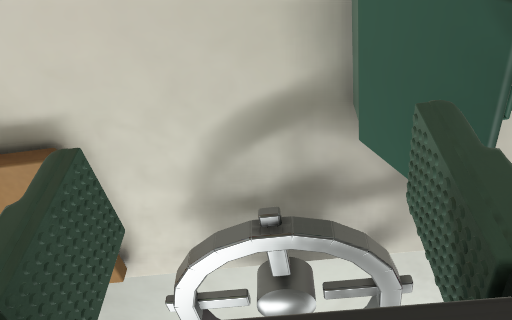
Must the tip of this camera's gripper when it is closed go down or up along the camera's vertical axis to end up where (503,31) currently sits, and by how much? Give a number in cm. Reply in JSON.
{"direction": "up", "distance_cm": 4.4}

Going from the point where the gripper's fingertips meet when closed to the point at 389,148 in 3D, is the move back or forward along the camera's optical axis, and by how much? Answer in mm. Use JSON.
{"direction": "forward", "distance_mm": 84}

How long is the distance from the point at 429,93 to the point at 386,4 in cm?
4.0

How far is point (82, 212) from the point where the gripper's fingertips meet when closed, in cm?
5.0

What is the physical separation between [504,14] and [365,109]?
0.316 ft

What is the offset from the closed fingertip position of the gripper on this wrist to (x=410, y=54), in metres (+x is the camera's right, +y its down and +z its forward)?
(0.064, -0.047, 0.042)

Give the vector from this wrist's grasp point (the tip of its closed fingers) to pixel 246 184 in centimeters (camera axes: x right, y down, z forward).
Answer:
(-0.6, 1.4, 18.5)

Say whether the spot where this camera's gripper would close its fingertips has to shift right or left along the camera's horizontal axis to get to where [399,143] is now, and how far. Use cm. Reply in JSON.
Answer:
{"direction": "right", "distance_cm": 7.1}

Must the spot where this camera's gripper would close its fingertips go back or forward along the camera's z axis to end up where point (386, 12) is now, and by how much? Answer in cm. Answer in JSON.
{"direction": "forward", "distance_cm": 4.5}

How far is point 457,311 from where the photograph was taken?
62 millimetres

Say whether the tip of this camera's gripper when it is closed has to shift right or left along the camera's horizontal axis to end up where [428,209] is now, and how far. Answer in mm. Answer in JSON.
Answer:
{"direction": "right", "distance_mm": 46}

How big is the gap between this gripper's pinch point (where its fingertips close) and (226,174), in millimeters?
180

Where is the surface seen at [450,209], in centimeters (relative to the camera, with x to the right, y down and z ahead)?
(4.4, 1.1, 9.6)

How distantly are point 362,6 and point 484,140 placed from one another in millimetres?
78

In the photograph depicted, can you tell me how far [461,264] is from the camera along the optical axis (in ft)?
0.30

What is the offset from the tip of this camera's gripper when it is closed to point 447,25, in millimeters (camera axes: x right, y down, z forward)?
(69, -52, 19)

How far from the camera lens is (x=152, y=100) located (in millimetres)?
270

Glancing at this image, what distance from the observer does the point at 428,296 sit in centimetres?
192.9

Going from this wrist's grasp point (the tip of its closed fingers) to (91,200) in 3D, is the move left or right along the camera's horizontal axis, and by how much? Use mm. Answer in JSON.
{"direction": "left", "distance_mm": 48}

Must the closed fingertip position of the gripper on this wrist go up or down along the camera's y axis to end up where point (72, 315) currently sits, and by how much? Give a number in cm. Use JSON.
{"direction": "down", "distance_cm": 3.5}
